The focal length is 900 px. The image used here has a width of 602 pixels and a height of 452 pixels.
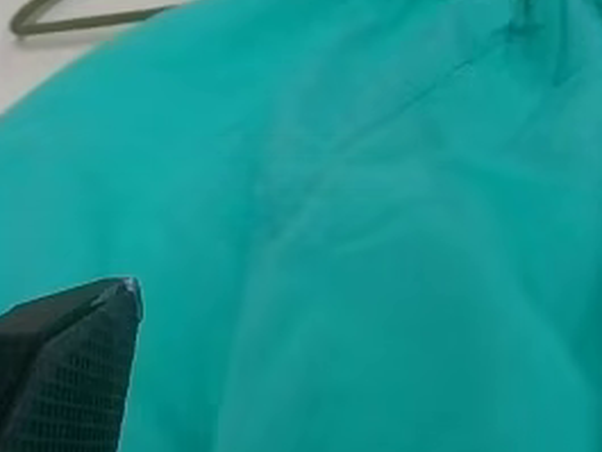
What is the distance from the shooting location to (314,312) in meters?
0.175

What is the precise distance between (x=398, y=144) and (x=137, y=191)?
66 mm

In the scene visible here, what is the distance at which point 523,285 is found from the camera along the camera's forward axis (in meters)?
0.177

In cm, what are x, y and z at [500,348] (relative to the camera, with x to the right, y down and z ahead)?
(3.7, 2.3, 16.3)

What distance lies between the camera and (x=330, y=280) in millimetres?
180

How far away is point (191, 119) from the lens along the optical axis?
0.242 meters

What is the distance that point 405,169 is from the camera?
205 mm

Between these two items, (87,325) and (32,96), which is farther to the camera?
(32,96)

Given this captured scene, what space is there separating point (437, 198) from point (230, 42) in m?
0.093

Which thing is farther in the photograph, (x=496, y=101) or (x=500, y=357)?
(x=496, y=101)

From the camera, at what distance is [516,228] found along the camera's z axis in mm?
189

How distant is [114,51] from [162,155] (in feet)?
0.152

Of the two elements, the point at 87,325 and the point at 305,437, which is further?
the point at 305,437

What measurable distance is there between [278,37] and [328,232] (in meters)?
0.086

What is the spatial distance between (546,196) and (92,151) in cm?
11.8

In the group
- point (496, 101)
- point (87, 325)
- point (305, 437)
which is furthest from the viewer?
point (496, 101)

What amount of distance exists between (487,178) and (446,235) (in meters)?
0.024

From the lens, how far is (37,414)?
76 millimetres

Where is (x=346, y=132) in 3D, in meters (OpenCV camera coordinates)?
(0.011, -0.023, 0.221)

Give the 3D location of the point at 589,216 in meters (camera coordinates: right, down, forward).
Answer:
(0.062, -0.002, 0.191)

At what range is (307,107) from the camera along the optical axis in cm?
23.1

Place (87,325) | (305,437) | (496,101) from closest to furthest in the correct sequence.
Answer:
(87,325) → (305,437) → (496,101)

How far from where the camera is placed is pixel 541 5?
0.247 m
